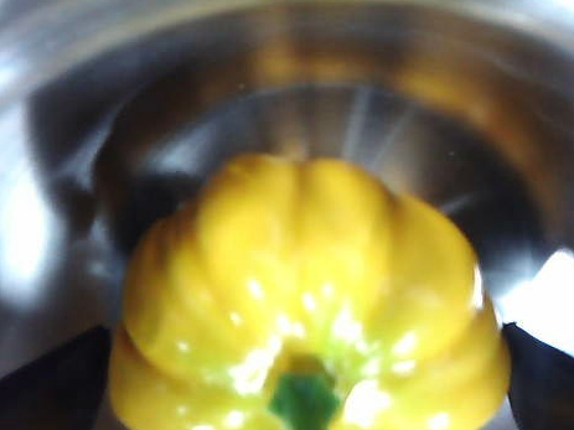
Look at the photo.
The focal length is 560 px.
Input: Point 125,321 is it farther from camera than point 283,109?
Output: no
Input: Point 460,342 is how far from the camera? A rough figure will do.
Output: about 10 centimetres
Input: Say which is nearer to the lens: point 383,167 or point 361,10.
Output: point 361,10
Input: ok so point 461,136 and point 573,26, which one is further away from the camera in this shot
Output: point 461,136
Input: how far point 283,109 from point 460,342
A rough figure will do.
Output: about 8 centimetres
Input: Can you estimate how far point 125,321 is from point 573,26? A rough figure will do.
Output: about 11 centimetres
Input: how far is point 461,136 from point 361,10 in real life
A rough figure will do.
Output: about 5 centimetres
